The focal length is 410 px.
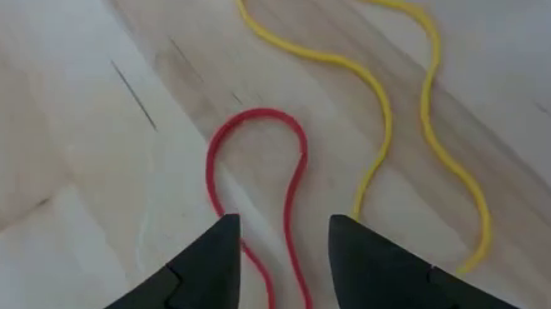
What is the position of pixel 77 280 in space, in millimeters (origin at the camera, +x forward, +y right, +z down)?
(126, -64, 41)

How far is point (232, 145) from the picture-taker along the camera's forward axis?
0.139 meters

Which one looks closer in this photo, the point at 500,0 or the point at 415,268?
the point at 415,268

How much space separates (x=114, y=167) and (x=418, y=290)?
0.356 feet

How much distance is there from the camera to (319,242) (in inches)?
5.04

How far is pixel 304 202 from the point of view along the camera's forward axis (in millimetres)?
132

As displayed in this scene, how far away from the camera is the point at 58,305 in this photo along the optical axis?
0.124 m

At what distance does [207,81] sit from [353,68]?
0.053 m

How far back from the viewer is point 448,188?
0.132 meters

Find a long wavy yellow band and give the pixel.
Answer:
(395, 95)

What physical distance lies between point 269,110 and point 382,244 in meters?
0.069

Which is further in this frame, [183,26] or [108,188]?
[183,26]

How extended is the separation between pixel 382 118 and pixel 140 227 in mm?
89

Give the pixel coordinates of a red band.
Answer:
(264, 203)

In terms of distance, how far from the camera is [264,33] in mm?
152

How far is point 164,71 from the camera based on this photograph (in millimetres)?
150

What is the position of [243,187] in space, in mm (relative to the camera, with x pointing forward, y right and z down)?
(135, -11, 11)

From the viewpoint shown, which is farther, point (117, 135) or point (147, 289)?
point (117, 135)

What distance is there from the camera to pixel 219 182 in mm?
135
